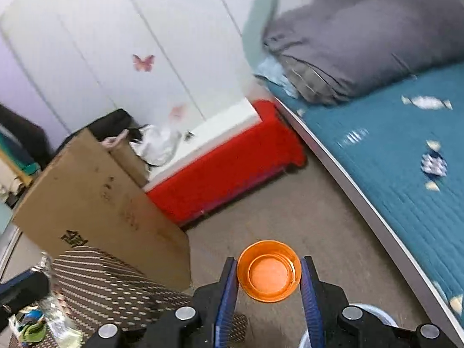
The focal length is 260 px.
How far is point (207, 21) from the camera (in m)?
1.091
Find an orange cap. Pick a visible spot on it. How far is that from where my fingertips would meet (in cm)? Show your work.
Where the fingertips would meet: pixel (271, 271), depth ≈ 12.9 cm
Orange cap: pixel (268, 275), depth ≈ 12.1 cm
Ahead = object depth - fingertip depth = 12.1 - 12.9 = -0.8 cm
Right of the fingertips ≈ -0.1 cm
Down from the fingertips ≈ 0.0 cm
Straight-line distance = sqrt(ahead^2 + right^2 + down^2) = sqrt((-0.8)^2 + (-0.1)^2 + 0.0^2) = 0.8 cm
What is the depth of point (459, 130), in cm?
54.7
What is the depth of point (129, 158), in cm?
114.9
